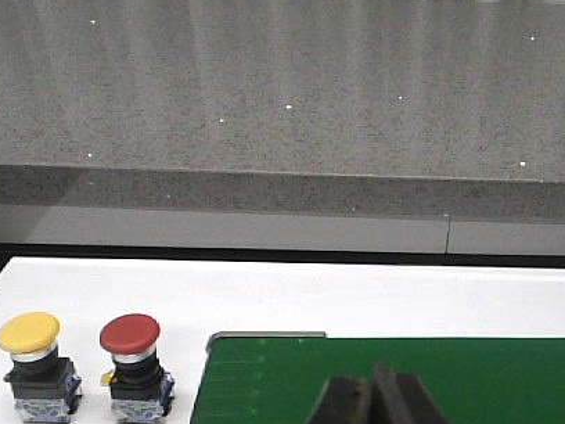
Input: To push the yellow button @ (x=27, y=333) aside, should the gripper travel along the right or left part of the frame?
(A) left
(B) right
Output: A
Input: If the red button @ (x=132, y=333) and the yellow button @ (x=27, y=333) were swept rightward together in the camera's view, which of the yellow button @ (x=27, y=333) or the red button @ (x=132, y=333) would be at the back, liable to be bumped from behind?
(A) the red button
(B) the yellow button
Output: B
